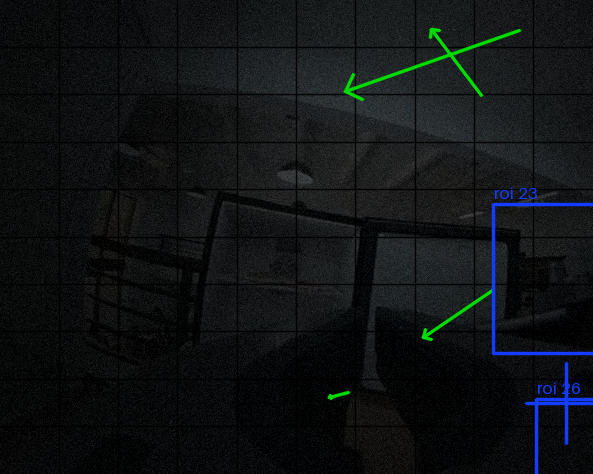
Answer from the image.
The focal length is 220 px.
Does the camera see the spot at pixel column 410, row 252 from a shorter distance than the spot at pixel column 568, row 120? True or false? True.
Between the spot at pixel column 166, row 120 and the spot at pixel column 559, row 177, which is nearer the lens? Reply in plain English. The spot at pixel column 559, row 177 is nearer.
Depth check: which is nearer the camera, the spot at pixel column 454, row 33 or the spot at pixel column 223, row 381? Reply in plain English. The spot at pixel column 223, row 381 is the nearer one.
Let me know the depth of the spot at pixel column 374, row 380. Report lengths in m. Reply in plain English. Maybe 0.49m.
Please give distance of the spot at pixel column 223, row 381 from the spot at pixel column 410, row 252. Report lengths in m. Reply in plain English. Roughly 0.54m.
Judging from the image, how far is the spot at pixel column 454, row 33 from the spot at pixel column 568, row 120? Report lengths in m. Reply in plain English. Close to 2.42m.
